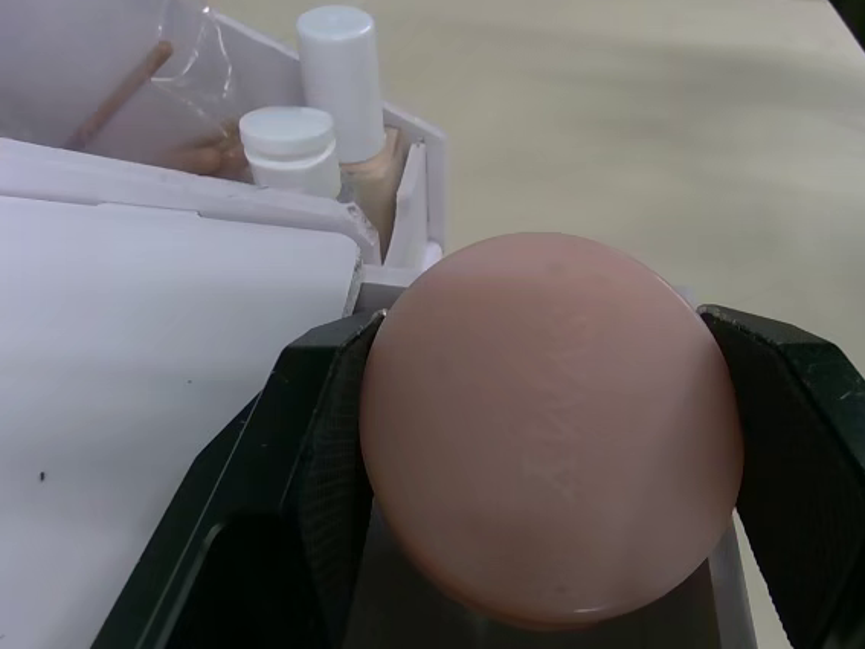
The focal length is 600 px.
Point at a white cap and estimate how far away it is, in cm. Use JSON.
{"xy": [337, 34], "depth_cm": 17.8}
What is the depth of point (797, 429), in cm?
6.7
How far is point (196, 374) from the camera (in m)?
0.093
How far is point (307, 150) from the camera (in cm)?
15.0
